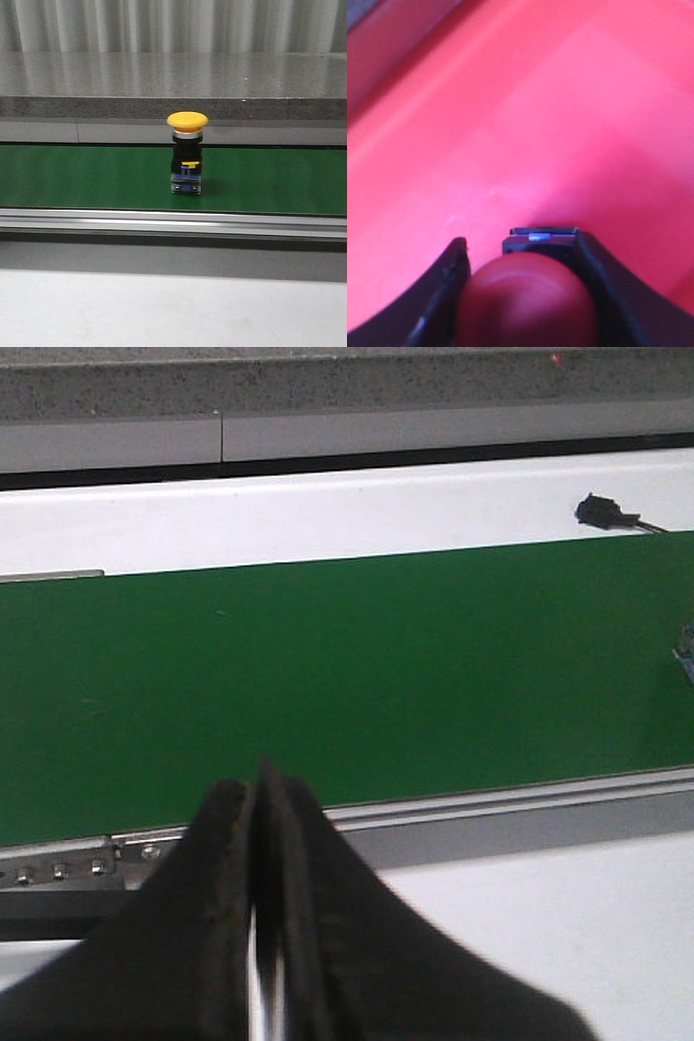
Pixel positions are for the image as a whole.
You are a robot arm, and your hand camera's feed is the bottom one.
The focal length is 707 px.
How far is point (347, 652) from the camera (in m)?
0.352
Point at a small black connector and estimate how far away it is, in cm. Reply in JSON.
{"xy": [600, 512], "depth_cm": 51.7}
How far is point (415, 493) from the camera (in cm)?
54.2
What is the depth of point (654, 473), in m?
0.567
